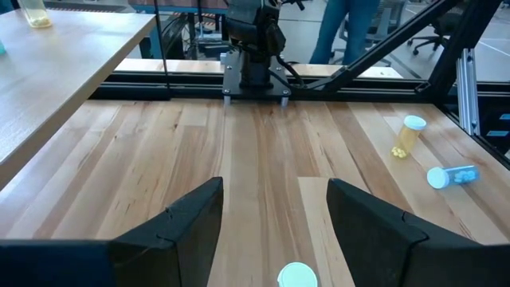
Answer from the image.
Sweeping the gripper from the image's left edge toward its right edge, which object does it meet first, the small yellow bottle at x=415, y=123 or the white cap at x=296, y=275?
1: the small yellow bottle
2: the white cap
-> 2
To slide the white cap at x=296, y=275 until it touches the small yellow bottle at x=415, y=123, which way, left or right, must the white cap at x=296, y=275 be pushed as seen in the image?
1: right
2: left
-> 1
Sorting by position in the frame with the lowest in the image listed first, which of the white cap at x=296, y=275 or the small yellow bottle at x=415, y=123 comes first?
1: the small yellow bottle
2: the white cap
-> 2
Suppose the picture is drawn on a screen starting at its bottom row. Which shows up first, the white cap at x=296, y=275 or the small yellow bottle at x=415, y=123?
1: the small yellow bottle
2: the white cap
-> 2
